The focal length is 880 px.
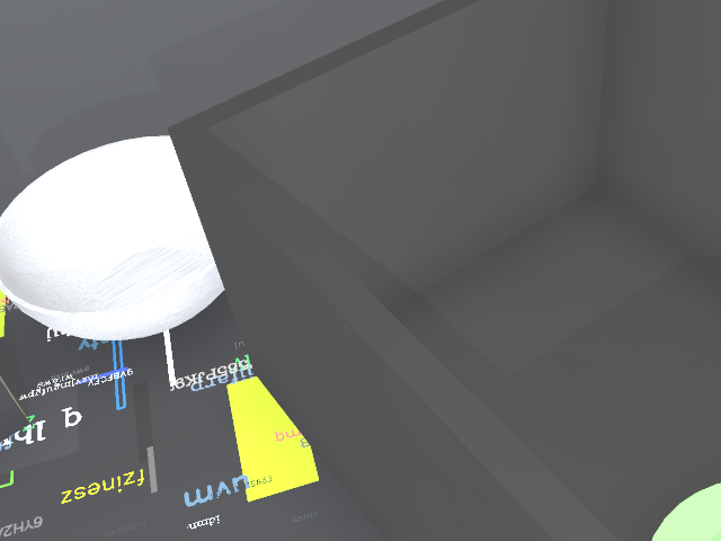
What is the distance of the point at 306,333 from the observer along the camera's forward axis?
13.54 inches

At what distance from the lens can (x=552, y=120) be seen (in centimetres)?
50.1

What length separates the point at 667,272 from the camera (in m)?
0.505

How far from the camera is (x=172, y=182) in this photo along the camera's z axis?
1.908 ft

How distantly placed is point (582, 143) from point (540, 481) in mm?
335

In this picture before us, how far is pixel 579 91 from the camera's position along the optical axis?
50.1cm

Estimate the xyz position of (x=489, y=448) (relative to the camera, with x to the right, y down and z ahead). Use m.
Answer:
(0.036, 0.050, 0.246)

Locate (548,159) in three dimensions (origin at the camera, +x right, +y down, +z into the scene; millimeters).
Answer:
(112, -66, 520)

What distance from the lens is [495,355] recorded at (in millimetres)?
480

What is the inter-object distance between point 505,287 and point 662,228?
105mm

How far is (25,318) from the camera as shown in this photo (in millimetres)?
554

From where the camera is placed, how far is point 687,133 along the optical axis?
0.468m

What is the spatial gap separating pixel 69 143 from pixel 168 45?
5.70 inches

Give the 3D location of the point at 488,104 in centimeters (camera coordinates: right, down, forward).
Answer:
(6.8, -8.8, 46.4)

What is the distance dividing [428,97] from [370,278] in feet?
0.355

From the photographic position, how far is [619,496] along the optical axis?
411mm
